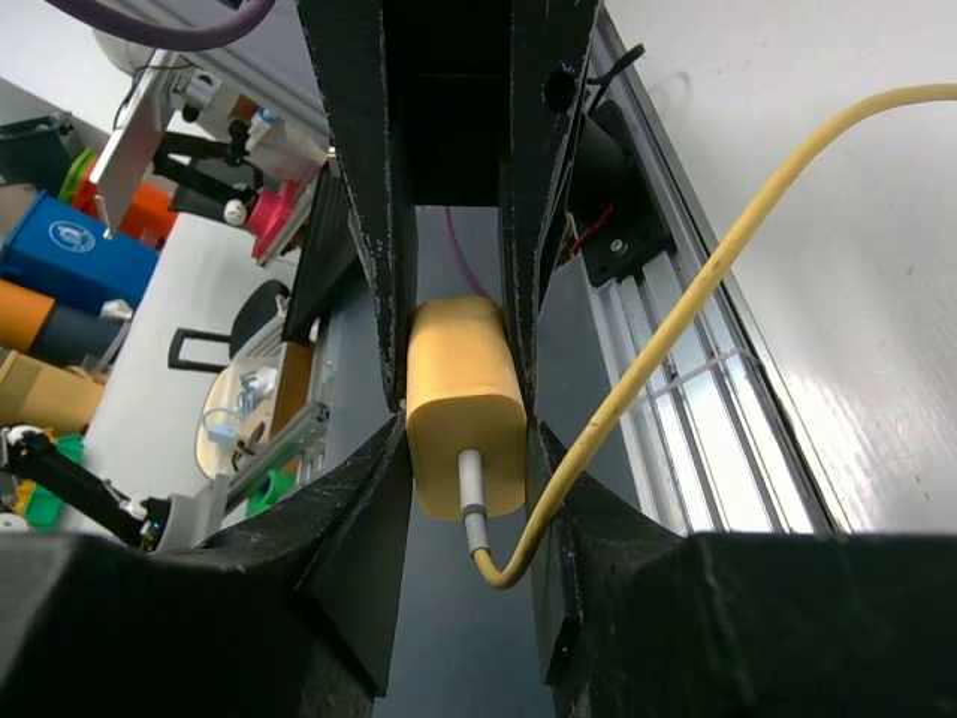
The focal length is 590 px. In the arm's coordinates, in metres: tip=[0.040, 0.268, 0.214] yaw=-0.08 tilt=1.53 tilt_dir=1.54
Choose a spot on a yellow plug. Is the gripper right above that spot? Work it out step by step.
Yellow plug: pixel (464, 400)
Going straight down, the gripper lands at: (835, 578)
Offset right in the picture ~ 0.017 m (measured in the arm's xy plane; from this camera angle, the point appears left of the landing spot)
Offset up in the picture ~ -0.006 m (measured in the arm's xy plane; from this camera angle, the point appears above the landing spot)
Picture right, in the arm's axes = (cos(yaw), sin(yaw)) = (cos(-0.08), sin(-0.08)) = (0.997, -0.080)
Picture up, in the arm's axes = (-sin(yaw), cos(yaw)) = (0.080, 0.997)
Move = offset right * picture right + offset up * picture up = 0.017 * (0.997, -0.080) + (-0.006) * (0.080, 0.997) = (0.016, -0.007) m
Goal = tip + move = (0.040, 0.268) + (0.016, -0.007) = (0.056, 0.261) m
Distance to move = sqrt(0.016**2 + (-0.007)**2) = 0.017 m
Lined up (within 0.02 m)? 0.017 < 0.02, so yes
